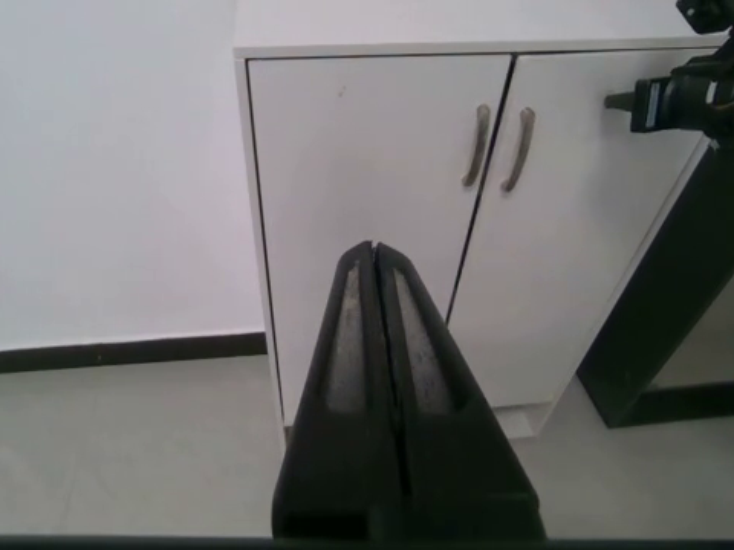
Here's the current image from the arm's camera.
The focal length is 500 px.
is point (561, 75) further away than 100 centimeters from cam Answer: No
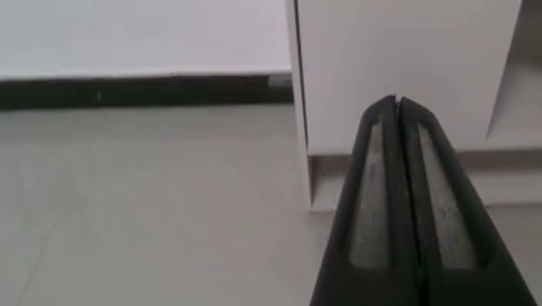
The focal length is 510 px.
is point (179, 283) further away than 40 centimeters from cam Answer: Yes
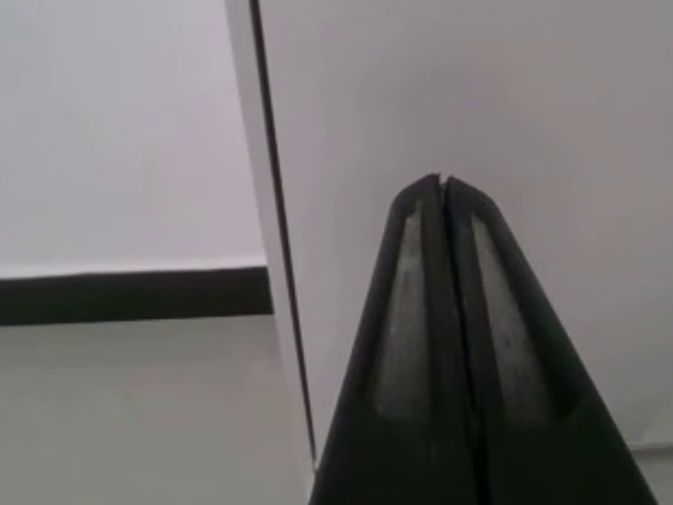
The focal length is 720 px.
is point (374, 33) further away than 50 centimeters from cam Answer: No
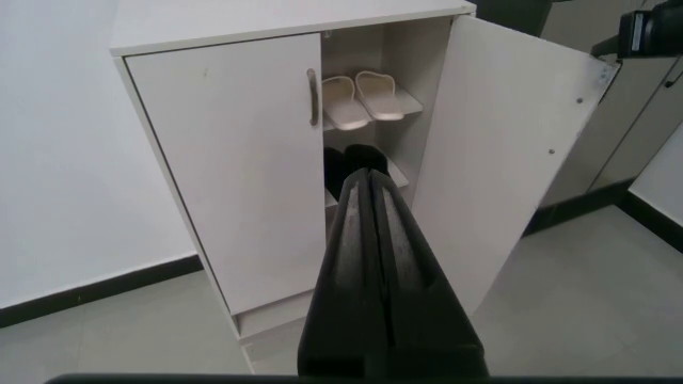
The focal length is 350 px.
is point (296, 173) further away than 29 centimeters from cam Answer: Yes
